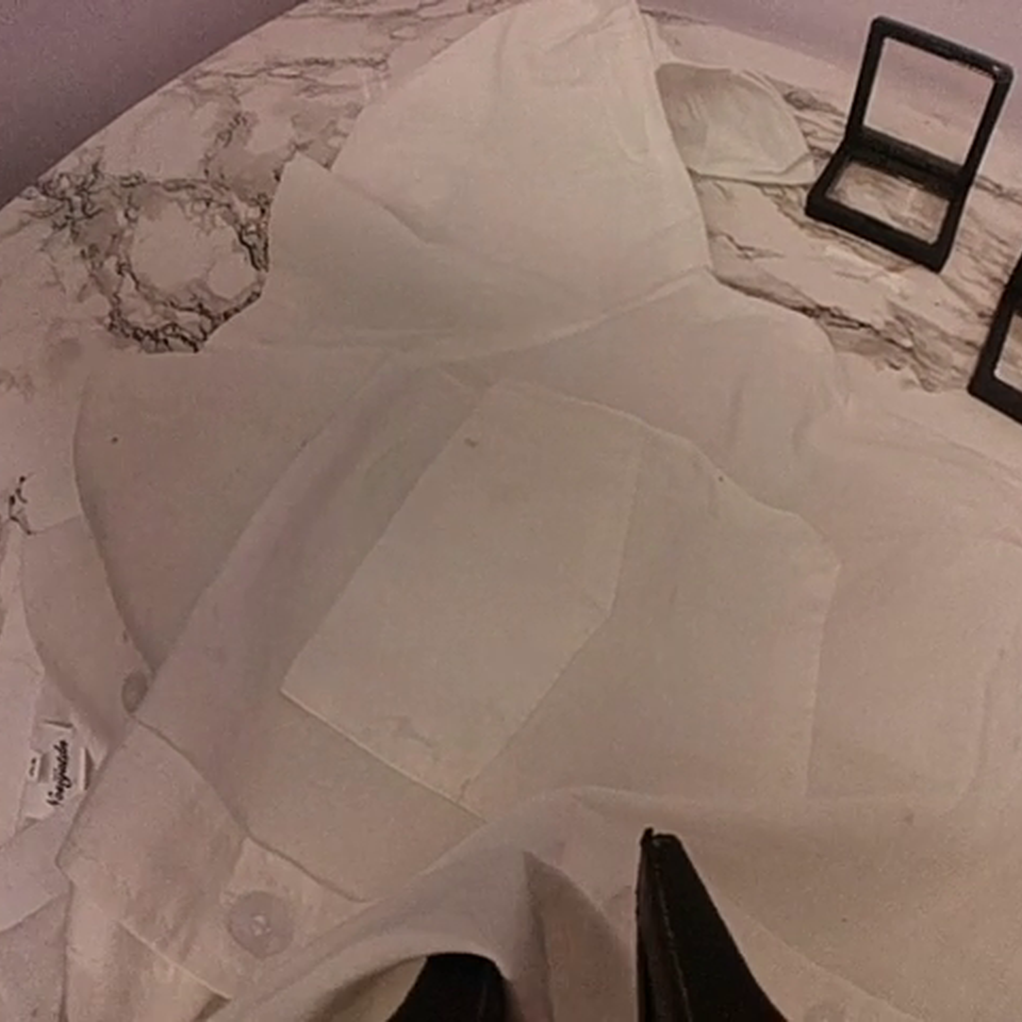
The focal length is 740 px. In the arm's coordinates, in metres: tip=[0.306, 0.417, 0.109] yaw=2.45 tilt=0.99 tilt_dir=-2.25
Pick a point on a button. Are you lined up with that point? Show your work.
Button: pixel (262, 916)
Where the gripper would land, going straight down: (580, 887)
Gap right in the picture ≈ -0.086 m
Gap up in the picture ≈ -0.013 m
Picture right, in the arm's axes = (cos(yaw), sin(yaw)) = (cos(2.45), sin(2.45)) = (-0.770, 0.638)
Picture up, in the arm's axes = (-sin(yaw), cos(yaw)) = (-0.638, -0.770)
Move = gap right * picture right + gap up * picture up = -0.086 * (-0.770, 0.638) + (-0.013) * (-0.638, -0.770) = (0.075, -0.045) m
New position = tip + move = (0.306, 0.417) + (0.075, -0.045) = (0.381, 0.372) m
Distance to move = sqrt(0.075^2 + (-0.045)^2) = 0.087 m
Lined up (within 0.02 m)? 0.087 >= 0.02, so no
